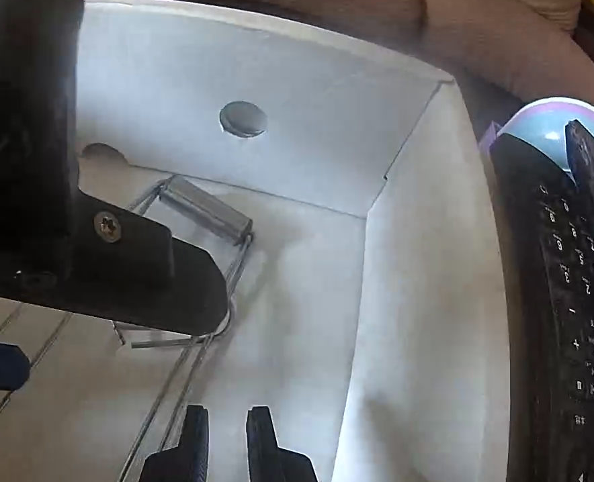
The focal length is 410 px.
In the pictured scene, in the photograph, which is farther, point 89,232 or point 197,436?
point 197,436

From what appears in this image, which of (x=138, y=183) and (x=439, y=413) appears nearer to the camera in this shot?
(x=439, y=413)

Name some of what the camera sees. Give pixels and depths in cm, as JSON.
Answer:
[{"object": "black remote", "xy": [580, 366], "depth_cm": 9.4}, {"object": "rack", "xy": [210, 212], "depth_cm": 20.9}, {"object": "box", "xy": [425, 299], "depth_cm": 12.6}]

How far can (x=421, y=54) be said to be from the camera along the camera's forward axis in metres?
0.698

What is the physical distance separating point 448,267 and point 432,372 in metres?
0.031

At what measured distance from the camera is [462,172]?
123 millimetres

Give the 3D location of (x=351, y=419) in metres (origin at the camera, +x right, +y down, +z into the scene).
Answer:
(0.024, 0.072, 0.158)

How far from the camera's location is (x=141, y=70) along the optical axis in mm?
172

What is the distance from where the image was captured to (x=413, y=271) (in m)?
0.143

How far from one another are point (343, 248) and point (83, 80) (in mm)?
157

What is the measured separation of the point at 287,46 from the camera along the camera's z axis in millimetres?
160

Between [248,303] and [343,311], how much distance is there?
0.151 feet

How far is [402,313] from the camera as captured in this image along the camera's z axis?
0.143 metres

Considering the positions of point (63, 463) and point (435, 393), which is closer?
point (435, 393)

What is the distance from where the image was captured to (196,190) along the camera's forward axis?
0.215 metres

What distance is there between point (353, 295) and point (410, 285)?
63 millimetres

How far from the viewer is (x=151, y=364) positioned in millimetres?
162

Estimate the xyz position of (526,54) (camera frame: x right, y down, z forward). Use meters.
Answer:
(0.469, -0.386, 0.679)
